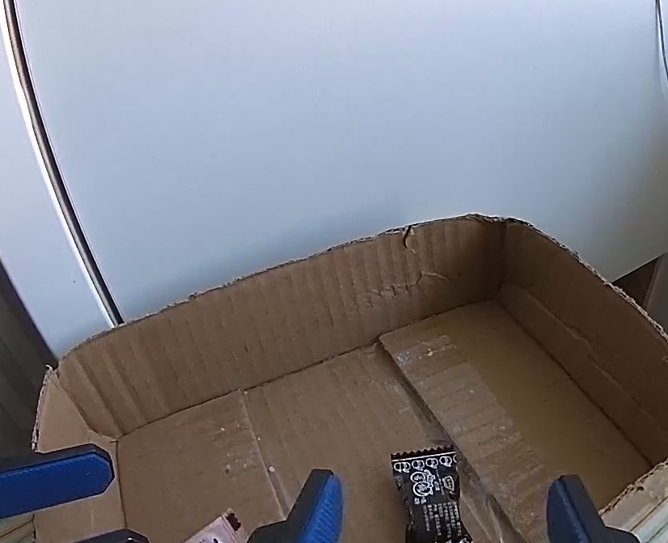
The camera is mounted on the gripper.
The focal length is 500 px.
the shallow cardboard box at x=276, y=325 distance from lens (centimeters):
25.5
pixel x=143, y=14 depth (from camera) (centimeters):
19.4
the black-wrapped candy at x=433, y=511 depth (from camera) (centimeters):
18.1
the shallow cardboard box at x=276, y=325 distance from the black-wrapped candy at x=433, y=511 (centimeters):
12.2
